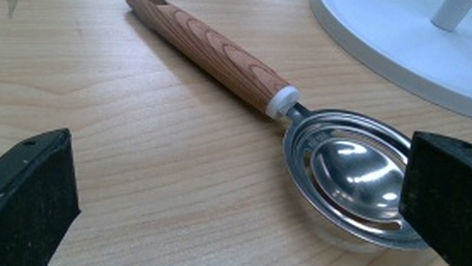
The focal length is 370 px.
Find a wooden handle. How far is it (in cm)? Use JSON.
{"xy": [227, 62], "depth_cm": 18.3}
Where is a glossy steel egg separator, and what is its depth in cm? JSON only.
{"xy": [345, 150], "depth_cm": 15.9}
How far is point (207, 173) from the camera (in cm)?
15.2
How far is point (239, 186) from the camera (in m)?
0.15
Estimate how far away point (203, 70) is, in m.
0.20
